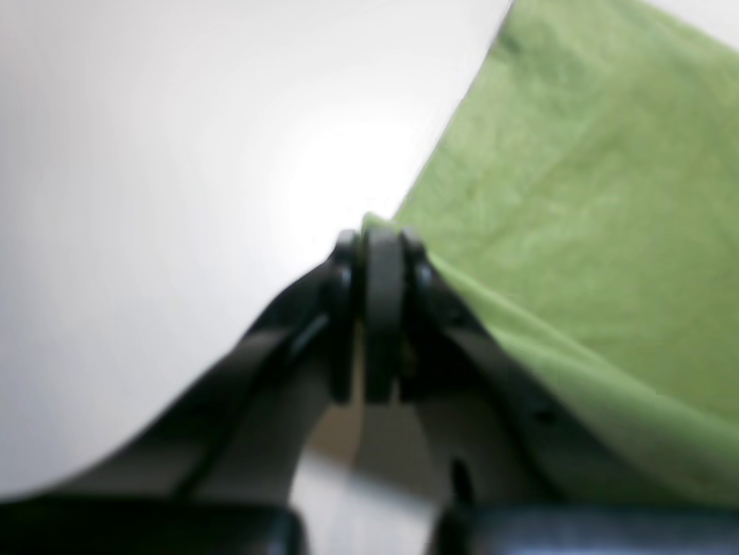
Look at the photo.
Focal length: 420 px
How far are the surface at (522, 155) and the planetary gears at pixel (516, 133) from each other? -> No planetary gears in view.
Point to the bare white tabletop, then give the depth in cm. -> (99, 193), 18.0 centimeters
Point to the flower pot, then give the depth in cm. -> Can't see any flower pot.
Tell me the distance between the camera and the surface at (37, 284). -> 16.5 centimeters.
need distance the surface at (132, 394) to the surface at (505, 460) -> 15.2 centimeters.
